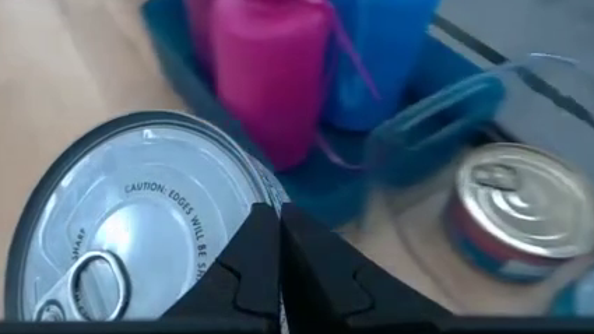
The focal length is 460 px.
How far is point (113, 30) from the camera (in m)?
0.488
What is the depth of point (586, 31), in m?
1.867
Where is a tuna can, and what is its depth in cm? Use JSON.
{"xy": [527, 218], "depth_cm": 27.9}
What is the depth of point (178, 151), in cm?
13.1
